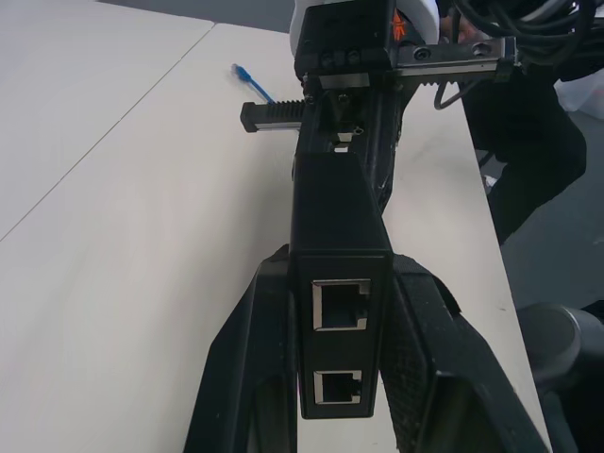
Of the spot at pixel [237, 243] and the spot at pixel [384, 118], which is a longer way from the camera? The spot at pixel [237, 243].
Of the spot at pixel [304, 386] and the spot at pixel [449, 209], which is a longer way from the camera? The spot at pixel [449, 209].
Of the spot at pixel [465, 54] and the spot at pixel [257, 174], which is a longer way from the camera? The spot at pixel [257, 174].
distance camera the spot at pixel [489, 58]
Answer in millimeters. 133 mm.
Length of the straight line joining the spot at pixel [237, 243] and the spot at pixel [465, 54] in millimeters? 188 mm.
